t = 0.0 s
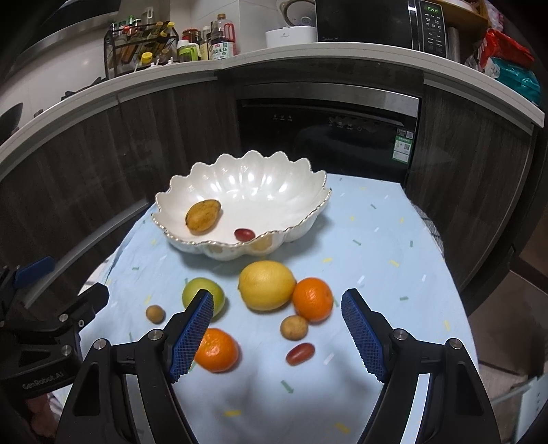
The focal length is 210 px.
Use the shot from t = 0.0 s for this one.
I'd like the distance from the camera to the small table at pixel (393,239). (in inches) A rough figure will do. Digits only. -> 12
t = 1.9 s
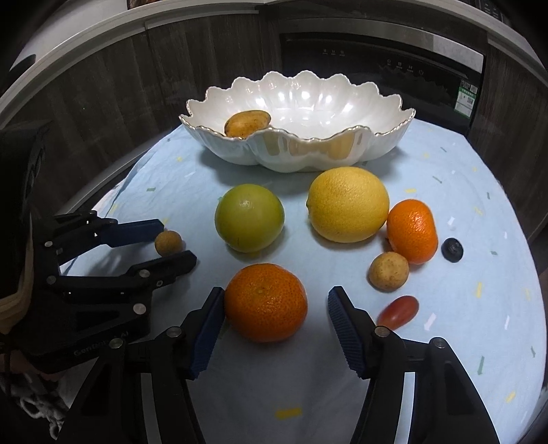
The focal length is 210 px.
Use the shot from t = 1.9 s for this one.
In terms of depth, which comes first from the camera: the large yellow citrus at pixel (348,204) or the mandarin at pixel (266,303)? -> mandarin
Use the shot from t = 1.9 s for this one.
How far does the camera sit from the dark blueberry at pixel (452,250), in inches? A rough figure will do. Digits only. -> 5
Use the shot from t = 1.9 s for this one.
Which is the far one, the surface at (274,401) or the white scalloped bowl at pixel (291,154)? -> white scalloped bowl at pixel (291,154)
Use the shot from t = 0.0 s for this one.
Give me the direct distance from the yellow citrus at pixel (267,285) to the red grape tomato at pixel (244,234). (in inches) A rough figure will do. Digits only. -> 4
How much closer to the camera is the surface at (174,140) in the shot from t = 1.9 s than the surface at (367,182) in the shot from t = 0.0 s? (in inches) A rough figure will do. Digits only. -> 6
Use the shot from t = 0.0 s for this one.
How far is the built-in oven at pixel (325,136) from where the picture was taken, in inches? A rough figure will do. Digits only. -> 21
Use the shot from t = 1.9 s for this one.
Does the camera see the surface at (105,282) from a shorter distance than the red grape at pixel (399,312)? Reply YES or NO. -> YES
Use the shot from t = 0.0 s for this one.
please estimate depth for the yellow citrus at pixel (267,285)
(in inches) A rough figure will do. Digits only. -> 8
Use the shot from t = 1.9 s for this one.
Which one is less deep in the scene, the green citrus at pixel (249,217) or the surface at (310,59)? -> green citrus at pixel (249,217)
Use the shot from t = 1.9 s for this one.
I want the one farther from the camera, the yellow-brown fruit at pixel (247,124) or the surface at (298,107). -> surface at (298,107)
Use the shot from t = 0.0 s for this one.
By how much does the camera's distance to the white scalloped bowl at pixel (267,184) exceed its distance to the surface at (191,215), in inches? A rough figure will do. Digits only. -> 4
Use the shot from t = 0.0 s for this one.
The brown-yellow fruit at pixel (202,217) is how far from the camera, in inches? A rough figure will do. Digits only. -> 12
